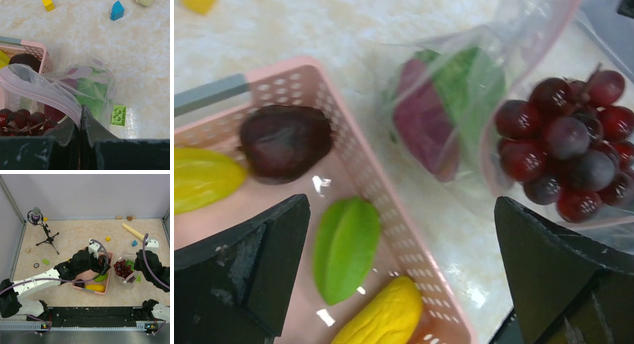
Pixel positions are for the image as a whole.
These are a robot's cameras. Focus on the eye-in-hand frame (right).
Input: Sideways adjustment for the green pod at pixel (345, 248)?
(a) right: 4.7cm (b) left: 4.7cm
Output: (b) left: 4.7cm
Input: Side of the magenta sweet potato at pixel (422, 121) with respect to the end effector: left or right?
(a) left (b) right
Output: (b) right
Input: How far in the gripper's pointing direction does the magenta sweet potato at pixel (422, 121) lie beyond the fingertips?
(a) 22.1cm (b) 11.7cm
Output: (b) 11.7cm
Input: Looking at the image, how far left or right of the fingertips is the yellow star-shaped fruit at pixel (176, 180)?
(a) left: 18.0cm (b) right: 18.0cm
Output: (a) left: 18.0cm
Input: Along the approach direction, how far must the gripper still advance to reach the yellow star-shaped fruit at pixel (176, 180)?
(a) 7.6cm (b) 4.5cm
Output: (a) 7.6cm
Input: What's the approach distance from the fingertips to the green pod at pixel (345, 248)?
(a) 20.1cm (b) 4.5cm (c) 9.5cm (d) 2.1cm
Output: (b) 4.5cm
